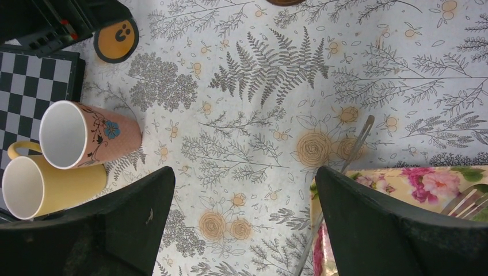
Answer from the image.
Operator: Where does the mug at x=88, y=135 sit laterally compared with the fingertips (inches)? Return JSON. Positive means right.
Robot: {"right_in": -7.0}
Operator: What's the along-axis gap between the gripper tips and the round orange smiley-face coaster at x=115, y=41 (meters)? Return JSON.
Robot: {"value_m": 0.296}
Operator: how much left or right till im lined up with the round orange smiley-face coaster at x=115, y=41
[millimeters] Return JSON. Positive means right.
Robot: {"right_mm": -210}
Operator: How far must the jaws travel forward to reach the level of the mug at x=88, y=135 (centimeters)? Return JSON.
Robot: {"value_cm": 10.3}
